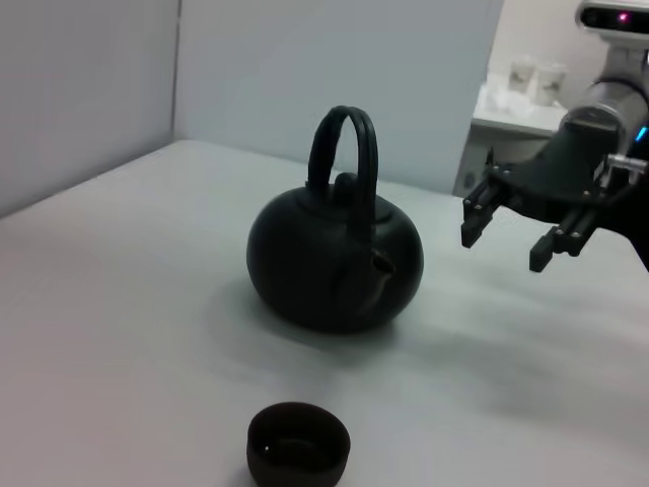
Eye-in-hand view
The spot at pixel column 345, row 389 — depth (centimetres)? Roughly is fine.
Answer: 40 centimetres.
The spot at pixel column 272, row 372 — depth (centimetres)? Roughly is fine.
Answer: 40 centimetres.
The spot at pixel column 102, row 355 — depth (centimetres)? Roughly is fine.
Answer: 39 centimetres.
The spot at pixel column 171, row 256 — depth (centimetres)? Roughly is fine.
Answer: 53 centimetres.
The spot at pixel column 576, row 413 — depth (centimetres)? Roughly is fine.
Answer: 41 centimetres.
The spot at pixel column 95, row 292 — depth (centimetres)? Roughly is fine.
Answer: 46 centimetres.
